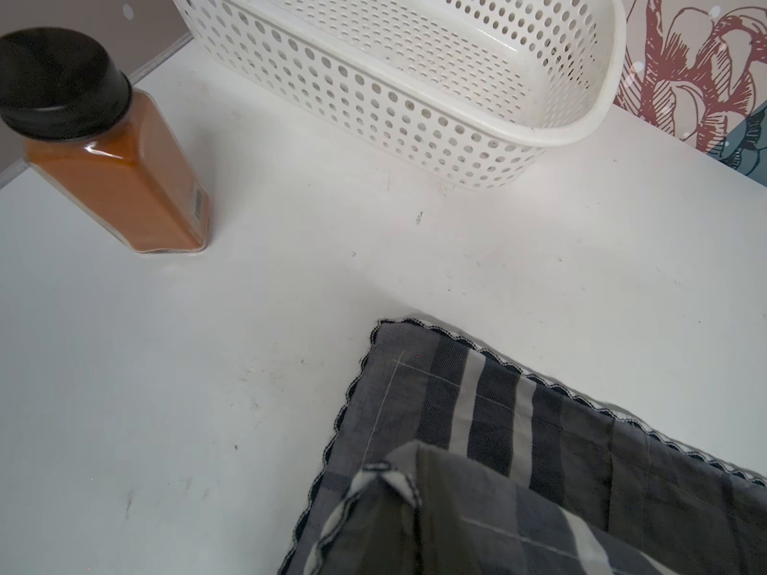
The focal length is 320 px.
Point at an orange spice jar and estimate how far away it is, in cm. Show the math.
Pixel: (103, 148)
Opposite edges: (55, 185), (148, 95)
Span in the image = √((148 − 55)² + (185 − 95)²) = 129 px
Actual span ≈ 5.4 cm
Depth = focal length × actual span ÷ span in the image = 320 × 5.4 ÷ 129 = 13.4 cm
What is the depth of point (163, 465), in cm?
16.8
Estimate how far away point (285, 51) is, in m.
0.214
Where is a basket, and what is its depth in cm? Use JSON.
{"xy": [465, 85], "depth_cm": 32.0}
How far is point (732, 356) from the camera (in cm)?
27.0
